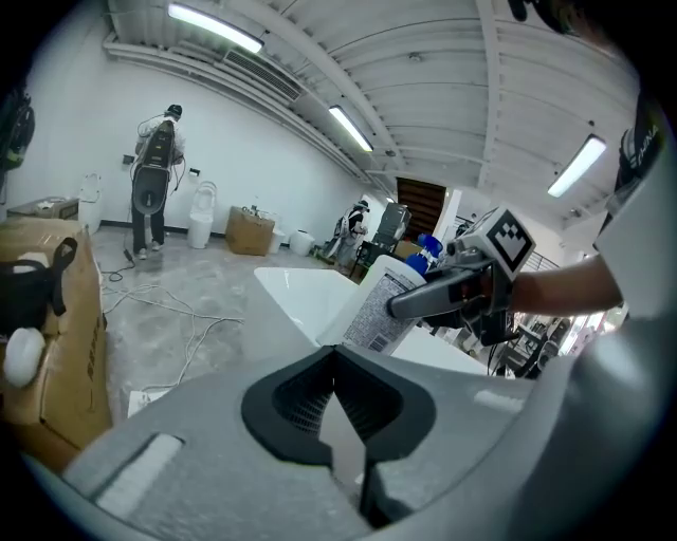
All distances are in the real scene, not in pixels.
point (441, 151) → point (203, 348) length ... 394.5 centimetres.
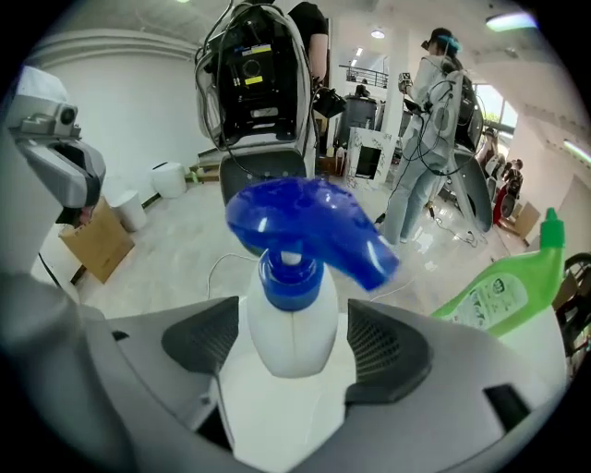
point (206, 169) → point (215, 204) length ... 141.4 centimetres.
